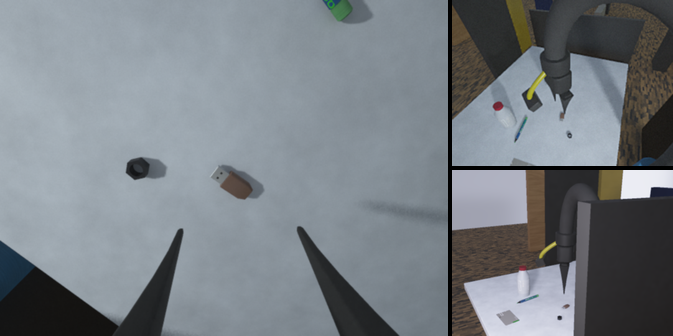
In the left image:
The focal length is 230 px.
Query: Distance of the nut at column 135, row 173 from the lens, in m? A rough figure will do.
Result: About 0.19 meters.
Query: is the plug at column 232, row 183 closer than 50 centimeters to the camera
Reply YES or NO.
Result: YES.
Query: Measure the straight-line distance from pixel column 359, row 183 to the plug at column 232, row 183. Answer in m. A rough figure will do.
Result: About 0.11 meters.
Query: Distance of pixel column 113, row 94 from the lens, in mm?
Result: About 172 millimeters.
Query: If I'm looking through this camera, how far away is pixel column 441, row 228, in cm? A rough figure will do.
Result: About 22 centimeters.
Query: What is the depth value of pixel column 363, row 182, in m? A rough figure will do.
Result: About 0.20 meters.
